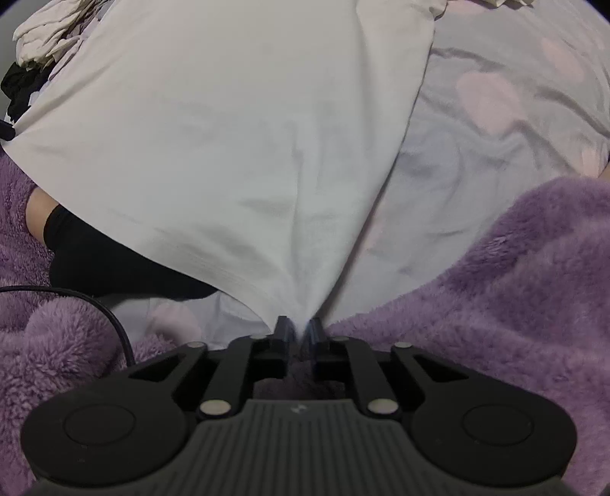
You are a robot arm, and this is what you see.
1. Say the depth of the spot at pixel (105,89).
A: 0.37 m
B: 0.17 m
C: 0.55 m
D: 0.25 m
D
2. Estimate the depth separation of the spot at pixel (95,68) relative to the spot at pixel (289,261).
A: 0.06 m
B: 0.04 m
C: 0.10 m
C
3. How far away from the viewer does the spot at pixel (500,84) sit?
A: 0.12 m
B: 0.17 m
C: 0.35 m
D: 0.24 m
B
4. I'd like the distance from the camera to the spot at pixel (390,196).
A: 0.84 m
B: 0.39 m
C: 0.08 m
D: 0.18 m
D
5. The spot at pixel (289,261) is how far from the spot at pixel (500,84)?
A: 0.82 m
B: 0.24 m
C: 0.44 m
B
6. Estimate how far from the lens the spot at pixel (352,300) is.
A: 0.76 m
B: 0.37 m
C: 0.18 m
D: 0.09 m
C
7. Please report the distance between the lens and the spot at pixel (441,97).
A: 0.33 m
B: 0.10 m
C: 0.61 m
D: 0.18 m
D
